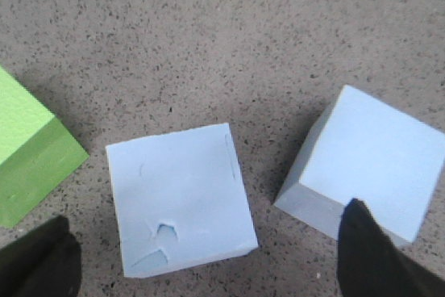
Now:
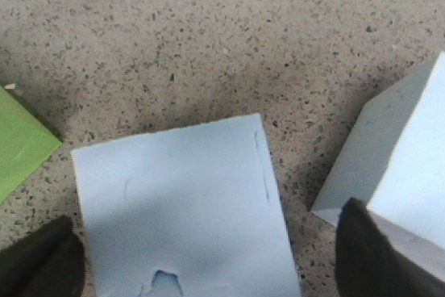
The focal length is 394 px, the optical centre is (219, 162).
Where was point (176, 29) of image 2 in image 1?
[174, 76]
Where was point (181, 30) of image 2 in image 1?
[177, 77]
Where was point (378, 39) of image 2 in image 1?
[319, 82]
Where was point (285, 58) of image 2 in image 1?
[253, 96]
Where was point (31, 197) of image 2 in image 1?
[65, 195]
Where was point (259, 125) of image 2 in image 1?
[228, 130]
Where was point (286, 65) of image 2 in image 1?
[253, 101]
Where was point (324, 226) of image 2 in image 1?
[283, 215]
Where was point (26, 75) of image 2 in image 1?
[64, 108]
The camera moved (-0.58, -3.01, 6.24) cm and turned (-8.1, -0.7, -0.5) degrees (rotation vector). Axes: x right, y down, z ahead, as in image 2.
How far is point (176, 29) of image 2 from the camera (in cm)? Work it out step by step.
Match in image 1: (174, 76)
Lens distortion: small
Without the rotation = (174, 76) rotated by (8.1, 0.7, 0.5) degrees = (178, 15)
Disparity in y = 15 - 29 = -14 px
Pixels from centre = 15 - 162 = -147 px
Depth = (focal length * move down - pixels from centre * move ahead) / disparity = (394 * (-3.01) - (-147) * 6.24) / (-14) = (-1185.94 - (-917.28)) / (-14) = -268.66 / (-14) = 19.2 cm
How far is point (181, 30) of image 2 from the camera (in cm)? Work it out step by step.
Match in image 1: (177, 77)
Lens distortion: small
Without the rotation = (177, 77) rotated by (8.1, 0.7, 0.5) degrees = (181, 16)
Disparity in y = 16 - 30 = -14 px
Pixels from centre = 16 - 162 = -146 px
Depth = (focal length * move down - pixels from centre * move ahead) / disparity = (394 * (-3.01) - (-146) * 6.24) / (-14) = (-1185.94 - (-911.04)) / (-14) = -274.9 / (-14) = 19.6 cm
